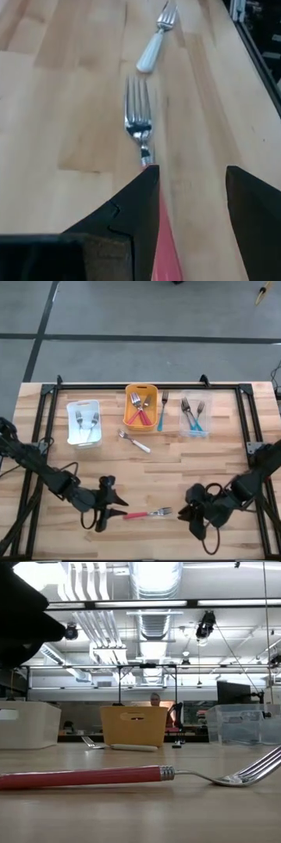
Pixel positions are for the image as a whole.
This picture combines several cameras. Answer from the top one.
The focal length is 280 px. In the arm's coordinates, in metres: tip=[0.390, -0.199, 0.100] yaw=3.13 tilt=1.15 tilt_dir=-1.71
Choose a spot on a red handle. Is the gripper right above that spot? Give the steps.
Red handle: pixel (165, 242)
Where the gripper would land: (143, 267)
Error right in the picture ≈ 0.013 m
Error up in the picture ≈ 0.015 m
Picture right, in the arm's axes = (cos(yaw), sin(yaw)) = (cos(3.13), sin(3.13)) = (-1.000, 0.012)
Picture up, in the arm's axes = (-sin(yaw), cos(yaw)) = (-0.012, -1.000)
Move = error right × picture right + error up × picture up = 0.013 × (-1.000, 0.012) + 0.015 × (-0.012, -1.000) = (-0.013, -0.015) m
Goal = tip + move = (0.390, -0.199) + (-0.013, -0.015) = (0.377, -0.214) m
Distance to move = √((-0.013)² + (-0.015)²) = 0.01985 m
Lined up (within 0.02 m)? 0.01985 < 0.02, so yes
